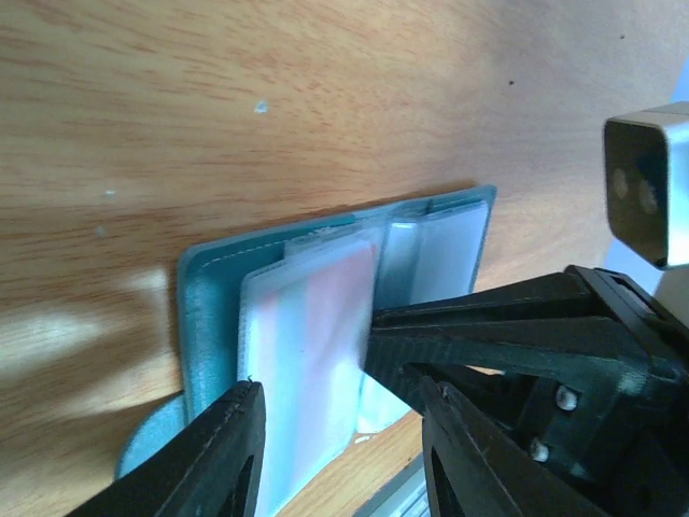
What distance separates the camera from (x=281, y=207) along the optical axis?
0.113m

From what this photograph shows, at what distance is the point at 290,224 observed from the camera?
117 mm

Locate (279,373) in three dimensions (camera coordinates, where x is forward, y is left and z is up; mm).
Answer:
(114, 17, -32)

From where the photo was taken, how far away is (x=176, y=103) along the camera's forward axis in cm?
8.3

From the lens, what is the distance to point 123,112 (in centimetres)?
7.6

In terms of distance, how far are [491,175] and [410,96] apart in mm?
87

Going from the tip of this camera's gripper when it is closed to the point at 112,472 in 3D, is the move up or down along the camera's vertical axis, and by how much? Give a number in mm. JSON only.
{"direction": "down", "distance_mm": 19}

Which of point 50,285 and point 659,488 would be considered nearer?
point 50,285

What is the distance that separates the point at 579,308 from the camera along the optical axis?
5.62 inches

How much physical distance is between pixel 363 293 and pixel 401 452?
0.159 m

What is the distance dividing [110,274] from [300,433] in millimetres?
78

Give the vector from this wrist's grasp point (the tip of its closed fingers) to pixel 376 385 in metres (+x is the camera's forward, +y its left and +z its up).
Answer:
(0.068, -0.013, -0.016)

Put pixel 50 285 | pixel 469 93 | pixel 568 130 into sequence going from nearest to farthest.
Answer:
pixel 50 285
pixel 469 93
pixel 568 130

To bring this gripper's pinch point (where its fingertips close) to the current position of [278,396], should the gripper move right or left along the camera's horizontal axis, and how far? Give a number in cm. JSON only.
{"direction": "left", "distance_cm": 1.8}

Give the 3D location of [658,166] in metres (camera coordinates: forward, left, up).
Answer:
(0.116, -0.088, 0.025)

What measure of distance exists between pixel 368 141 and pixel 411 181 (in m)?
0.032

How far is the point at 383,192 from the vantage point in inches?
5.70

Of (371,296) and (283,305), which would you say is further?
(371,296)

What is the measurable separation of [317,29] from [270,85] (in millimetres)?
19

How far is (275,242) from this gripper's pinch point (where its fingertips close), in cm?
4.4

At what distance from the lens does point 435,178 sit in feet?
0.549

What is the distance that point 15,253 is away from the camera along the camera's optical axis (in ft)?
0.234

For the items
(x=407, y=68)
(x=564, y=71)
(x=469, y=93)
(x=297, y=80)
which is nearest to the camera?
(x=297, y=80)

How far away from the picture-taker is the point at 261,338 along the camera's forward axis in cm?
10.6

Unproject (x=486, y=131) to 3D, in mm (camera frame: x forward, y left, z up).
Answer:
(186, -64, 55)

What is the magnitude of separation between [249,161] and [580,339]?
0.338 feet

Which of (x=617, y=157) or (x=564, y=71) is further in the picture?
(x=564, y=71)
